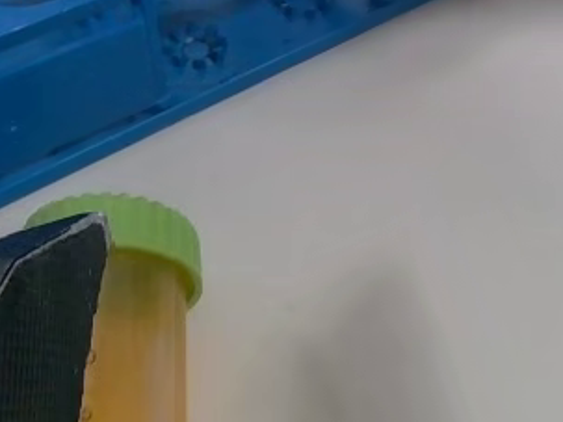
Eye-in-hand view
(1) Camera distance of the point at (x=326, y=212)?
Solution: 167mm
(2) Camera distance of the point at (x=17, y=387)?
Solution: 73mm
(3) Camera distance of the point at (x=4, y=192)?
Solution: 166mm
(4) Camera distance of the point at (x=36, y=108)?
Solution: 156mm
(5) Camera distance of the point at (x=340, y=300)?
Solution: 154mm
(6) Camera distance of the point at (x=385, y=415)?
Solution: 140mm
